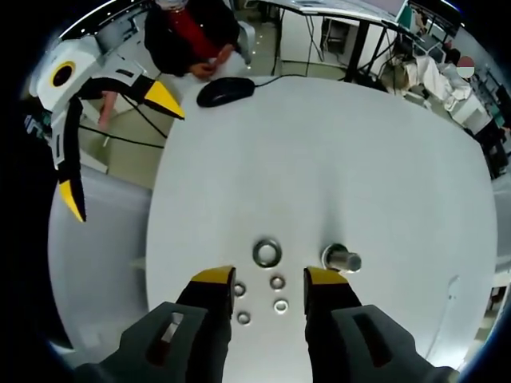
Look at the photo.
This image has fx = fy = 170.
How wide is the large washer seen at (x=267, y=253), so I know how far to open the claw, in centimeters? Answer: approximately 3.5 cm
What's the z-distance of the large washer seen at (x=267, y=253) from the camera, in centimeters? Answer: approximately 19.6 cm
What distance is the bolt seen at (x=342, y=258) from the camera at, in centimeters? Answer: approximately 13.8 cm
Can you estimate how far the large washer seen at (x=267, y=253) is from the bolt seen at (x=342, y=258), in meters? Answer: approximately 0.091 m
